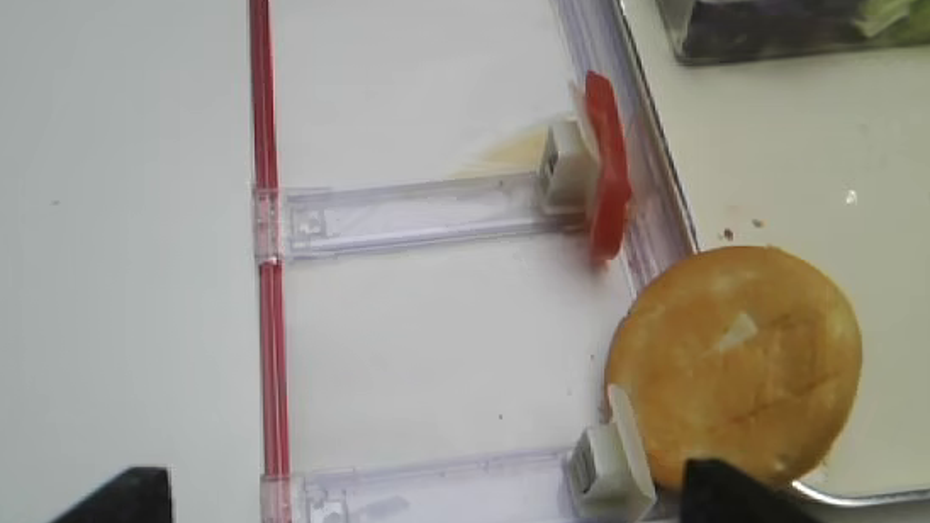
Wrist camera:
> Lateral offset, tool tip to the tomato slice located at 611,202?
right: 76 mm
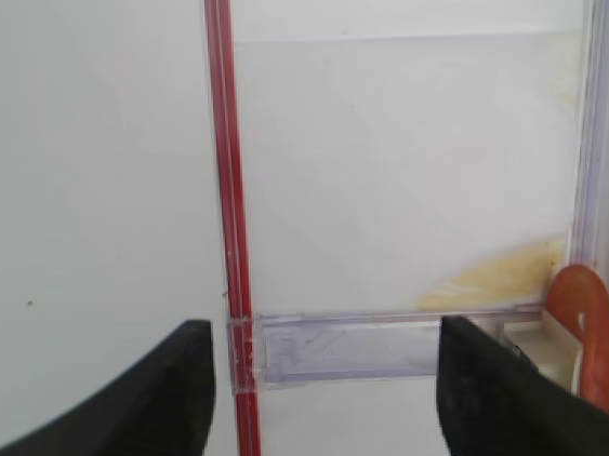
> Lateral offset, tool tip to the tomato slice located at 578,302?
right: 110 mm
